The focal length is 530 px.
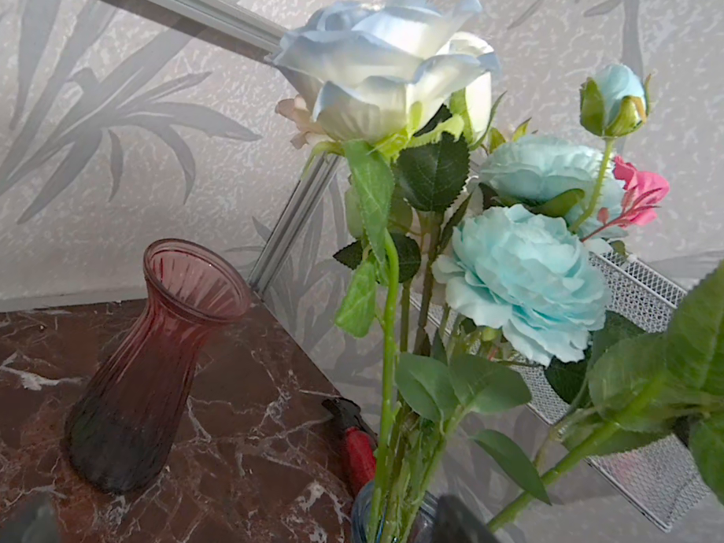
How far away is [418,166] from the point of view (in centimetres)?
30.9

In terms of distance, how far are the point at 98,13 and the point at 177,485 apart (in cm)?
45.7

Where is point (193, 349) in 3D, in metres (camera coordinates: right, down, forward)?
(-0.145, 0.062, 0.436)

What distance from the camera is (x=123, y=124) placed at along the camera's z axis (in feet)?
1.883

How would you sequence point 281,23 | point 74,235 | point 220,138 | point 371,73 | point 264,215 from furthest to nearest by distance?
1. point 264,215
2. point 220,138
3. point 281,23
4. point 74,235
5. point 371,73

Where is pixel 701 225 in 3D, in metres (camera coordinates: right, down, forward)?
(0.366, -0.053, 0.690)

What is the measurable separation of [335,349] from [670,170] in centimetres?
51.5

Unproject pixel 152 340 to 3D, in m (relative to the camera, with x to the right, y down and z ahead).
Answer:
(-0.176, 0.055, 0.422)

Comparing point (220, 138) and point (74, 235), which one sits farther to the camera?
point (220, 138)

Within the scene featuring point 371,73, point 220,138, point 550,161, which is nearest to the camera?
point 371,73

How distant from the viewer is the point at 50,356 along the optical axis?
543 millimetres

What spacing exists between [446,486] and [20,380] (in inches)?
23.86

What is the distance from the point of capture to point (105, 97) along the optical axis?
53.3 cm

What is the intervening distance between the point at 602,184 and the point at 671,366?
0.091 m

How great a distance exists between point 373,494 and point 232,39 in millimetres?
516

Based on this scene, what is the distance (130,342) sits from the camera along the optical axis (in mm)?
436

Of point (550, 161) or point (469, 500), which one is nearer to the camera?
point (550, 161)

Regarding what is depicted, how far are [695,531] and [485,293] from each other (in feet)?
1.950

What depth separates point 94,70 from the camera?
505 millimetres

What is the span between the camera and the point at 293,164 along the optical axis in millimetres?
879

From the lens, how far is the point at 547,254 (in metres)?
0.250

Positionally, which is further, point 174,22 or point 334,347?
point 334,347

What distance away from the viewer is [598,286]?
0.852 feet
